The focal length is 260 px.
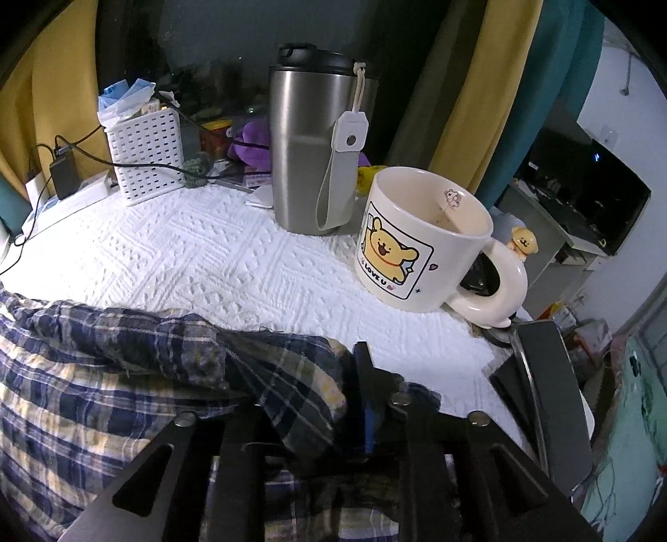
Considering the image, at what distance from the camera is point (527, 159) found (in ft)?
1.95

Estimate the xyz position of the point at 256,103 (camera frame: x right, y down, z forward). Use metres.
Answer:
(-0.137, -0.335, 0.370)

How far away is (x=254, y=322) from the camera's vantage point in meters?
0.17

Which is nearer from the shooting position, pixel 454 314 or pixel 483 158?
pixel 454 314

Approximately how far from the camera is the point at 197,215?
0.25m

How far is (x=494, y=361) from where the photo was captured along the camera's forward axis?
0.17 metres

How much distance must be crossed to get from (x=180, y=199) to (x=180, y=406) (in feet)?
0.84

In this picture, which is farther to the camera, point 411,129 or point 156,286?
point 411,129

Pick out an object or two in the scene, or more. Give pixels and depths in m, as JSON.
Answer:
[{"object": "cartoon mug", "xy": [421, 242], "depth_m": 0.149}, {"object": "pants", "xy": [259, 367], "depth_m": 0.095}, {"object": "steel tumbler", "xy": [308, 141], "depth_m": 0.168}]

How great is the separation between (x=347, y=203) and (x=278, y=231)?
0.08 meters

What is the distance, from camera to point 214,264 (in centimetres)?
20.6

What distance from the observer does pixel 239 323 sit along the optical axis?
17.3 cm

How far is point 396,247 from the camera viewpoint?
163 millimetres

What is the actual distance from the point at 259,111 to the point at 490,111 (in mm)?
412

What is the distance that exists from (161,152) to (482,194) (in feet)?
2.15

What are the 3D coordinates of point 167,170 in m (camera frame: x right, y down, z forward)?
(-0.208, -0.148, 0.255)

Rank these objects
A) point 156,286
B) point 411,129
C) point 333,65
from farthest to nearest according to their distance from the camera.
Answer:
point 411,129 > point 156,286 > point 333,65

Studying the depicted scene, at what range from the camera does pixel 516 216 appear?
695 mm
